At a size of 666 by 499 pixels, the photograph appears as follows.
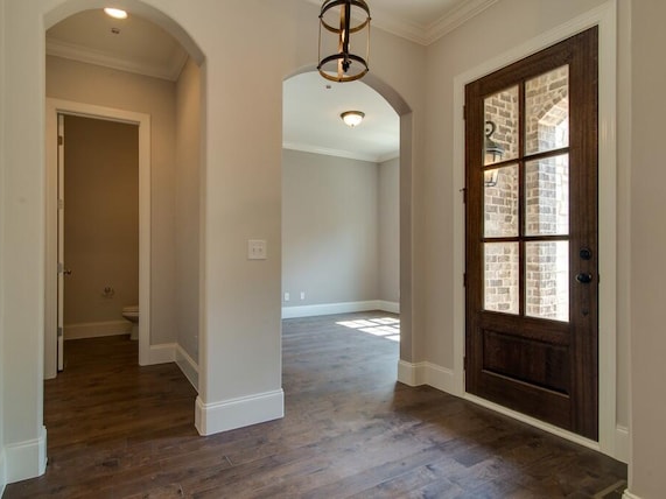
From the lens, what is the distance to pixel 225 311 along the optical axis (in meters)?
2.39

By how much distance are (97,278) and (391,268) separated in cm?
489

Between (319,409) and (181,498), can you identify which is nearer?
(181,498)

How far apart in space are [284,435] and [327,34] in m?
2.81

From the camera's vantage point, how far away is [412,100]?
10.7ft

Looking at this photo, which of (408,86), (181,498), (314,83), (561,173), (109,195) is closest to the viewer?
(181,498)

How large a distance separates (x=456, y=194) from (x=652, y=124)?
1488mm

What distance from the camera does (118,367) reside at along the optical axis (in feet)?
11.8

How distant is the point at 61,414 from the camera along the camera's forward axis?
255cm

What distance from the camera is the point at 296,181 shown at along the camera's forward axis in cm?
659

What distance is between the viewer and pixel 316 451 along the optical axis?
7.05ft

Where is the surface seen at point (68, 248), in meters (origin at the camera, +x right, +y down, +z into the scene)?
(-3.49, -0.01, 4.80)

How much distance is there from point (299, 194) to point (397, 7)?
3934mm

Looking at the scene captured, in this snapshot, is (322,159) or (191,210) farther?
(322,159)

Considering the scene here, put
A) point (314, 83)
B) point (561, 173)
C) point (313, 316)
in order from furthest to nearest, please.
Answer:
point (313, 316) > point (314, 83) > point (561, 173)

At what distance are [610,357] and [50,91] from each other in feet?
15.5

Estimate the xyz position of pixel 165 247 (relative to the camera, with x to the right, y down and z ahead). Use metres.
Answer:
(-1.76, -0.02, 3.85)

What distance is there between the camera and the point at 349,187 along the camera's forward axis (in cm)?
717

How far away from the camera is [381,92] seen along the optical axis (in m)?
3.24

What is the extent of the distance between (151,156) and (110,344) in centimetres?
237

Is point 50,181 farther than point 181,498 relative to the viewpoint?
Yes

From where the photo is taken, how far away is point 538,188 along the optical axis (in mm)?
2571

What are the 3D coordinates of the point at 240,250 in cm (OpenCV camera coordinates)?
(-61, 0, 245)
